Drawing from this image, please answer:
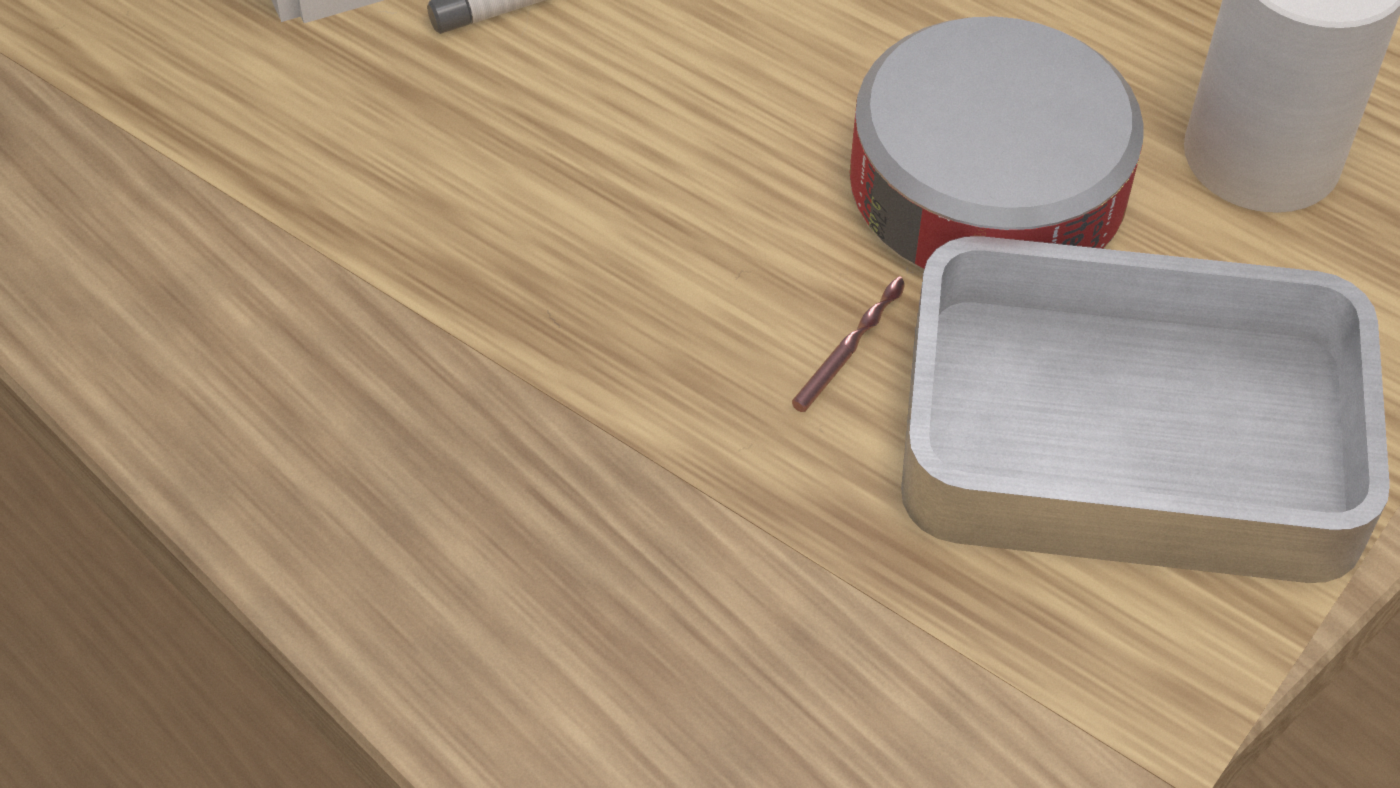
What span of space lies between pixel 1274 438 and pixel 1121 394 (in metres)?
0.04

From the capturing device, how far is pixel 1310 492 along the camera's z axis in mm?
600

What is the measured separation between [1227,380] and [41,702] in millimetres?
1183

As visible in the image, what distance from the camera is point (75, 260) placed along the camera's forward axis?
2.130 ft

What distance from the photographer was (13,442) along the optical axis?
5.681 feet

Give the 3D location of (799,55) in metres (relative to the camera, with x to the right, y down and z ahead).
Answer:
(0.032, -0.109, 0.702)

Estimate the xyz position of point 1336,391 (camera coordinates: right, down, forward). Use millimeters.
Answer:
(181, -1, 621)

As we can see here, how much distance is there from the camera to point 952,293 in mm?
633

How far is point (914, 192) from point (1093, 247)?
2.33 inches

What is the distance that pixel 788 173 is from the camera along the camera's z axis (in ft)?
2.20

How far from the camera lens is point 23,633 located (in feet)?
5.34

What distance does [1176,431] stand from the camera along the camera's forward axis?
612mm

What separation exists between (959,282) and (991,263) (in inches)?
0.46

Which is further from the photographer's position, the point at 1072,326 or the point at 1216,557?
the point at 1072,326

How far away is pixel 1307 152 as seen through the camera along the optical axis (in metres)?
0.64

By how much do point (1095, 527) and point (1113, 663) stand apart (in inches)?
1.42

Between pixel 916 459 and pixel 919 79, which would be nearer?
pixel 916 459

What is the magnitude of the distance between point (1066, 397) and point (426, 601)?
0.620ft

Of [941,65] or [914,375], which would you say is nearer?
[914,375]

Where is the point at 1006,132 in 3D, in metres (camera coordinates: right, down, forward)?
(0.089, -0.076, 0.635)

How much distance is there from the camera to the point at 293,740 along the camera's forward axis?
157.9cm
